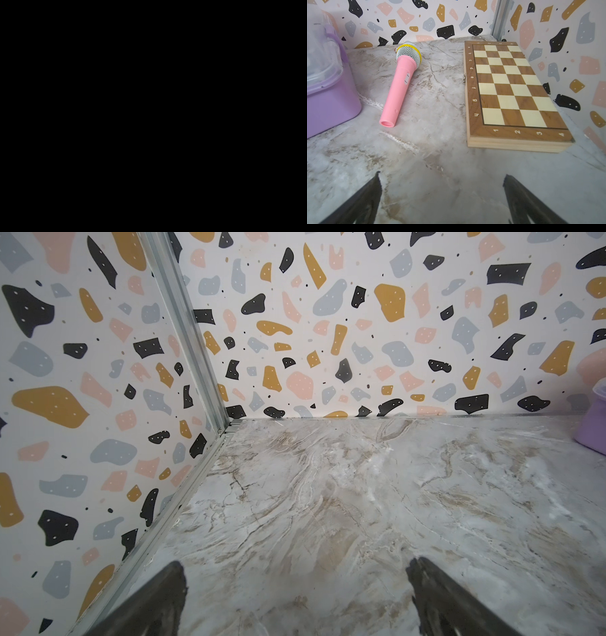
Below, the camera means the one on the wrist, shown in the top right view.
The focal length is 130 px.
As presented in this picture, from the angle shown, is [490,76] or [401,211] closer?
[401,211]

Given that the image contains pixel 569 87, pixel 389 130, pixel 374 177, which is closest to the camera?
pixel 374 177

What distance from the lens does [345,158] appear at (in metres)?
0.15

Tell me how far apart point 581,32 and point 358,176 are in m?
0.41

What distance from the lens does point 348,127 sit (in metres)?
0.18

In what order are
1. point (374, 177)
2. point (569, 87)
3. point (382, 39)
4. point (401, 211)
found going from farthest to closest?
point (382, 39) > point (569, 87) > point (401, 211) > point (374, 177)

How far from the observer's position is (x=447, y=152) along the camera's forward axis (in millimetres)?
171

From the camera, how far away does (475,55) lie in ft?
0.88

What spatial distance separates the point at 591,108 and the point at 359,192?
0.34m

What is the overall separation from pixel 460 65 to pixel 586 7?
0.738 ft

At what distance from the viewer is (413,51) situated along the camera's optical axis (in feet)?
0.80

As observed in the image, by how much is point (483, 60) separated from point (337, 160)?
283 millimetres

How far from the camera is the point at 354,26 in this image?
1.078ft

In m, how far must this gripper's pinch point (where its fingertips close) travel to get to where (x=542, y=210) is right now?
0.06

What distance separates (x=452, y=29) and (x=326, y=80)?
0.38 metres

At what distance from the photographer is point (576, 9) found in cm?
24.7

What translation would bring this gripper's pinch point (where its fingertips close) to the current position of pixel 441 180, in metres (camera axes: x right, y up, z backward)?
(-0.009, -0.026, -0.055)

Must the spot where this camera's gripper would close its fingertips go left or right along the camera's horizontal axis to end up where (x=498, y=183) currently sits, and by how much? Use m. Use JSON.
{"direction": "right", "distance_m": 0.058}

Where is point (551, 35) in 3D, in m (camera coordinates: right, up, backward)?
(0.202, 0.152, -0.291)

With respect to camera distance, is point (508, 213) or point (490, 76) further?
point (490, 76)

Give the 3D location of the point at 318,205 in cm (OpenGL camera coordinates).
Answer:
(-15.2, -9.6, -12.2)

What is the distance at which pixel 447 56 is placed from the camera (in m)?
0.32

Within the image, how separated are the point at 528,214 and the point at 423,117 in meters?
0.16

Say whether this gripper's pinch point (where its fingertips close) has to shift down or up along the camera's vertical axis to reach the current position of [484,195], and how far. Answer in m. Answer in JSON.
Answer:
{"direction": "down", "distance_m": 0.037}

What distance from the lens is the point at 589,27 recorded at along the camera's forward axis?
0.23 meters

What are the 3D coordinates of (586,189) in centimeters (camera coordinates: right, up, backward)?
(14.6, -8.2, -16.0)

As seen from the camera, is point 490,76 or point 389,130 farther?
point 490,76
